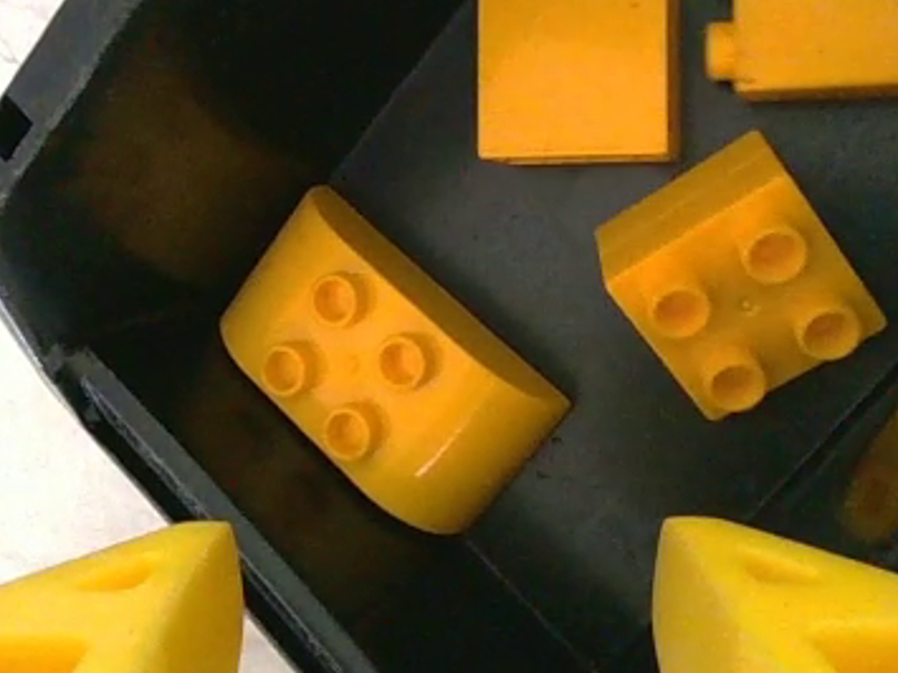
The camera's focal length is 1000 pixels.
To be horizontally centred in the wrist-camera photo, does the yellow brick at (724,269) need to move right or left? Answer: left
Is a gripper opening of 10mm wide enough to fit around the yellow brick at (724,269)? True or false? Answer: false
